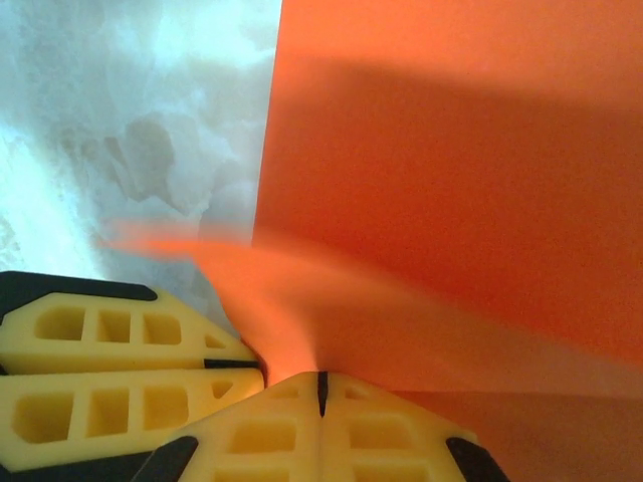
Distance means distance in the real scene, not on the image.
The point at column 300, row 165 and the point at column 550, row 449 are 70 millimetres apart.
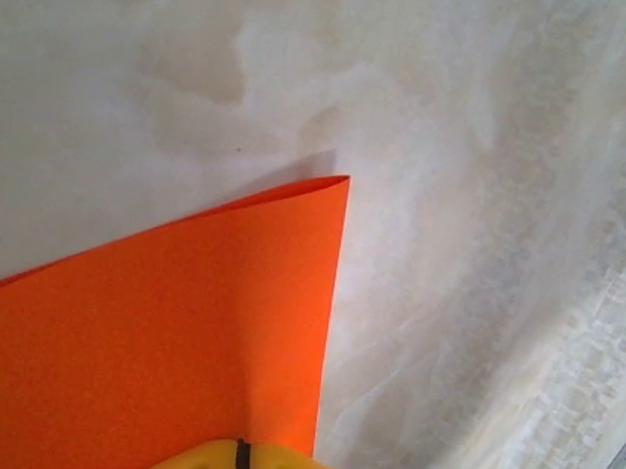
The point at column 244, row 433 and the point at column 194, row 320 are 27 millimetres apart.
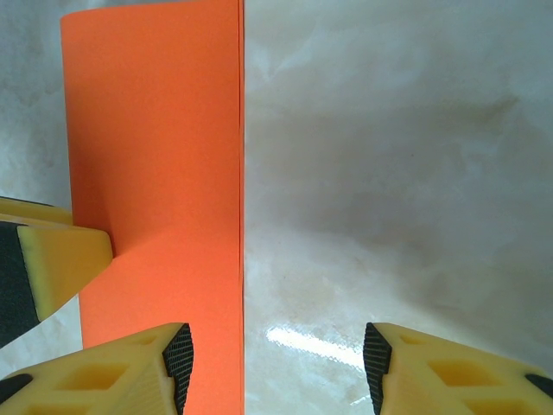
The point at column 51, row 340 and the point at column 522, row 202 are 289 millimetres apart.
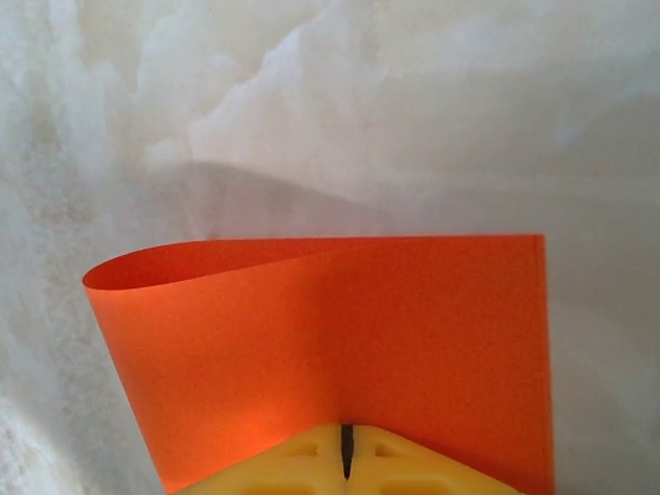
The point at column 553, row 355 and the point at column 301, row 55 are 63 millimetres apart.
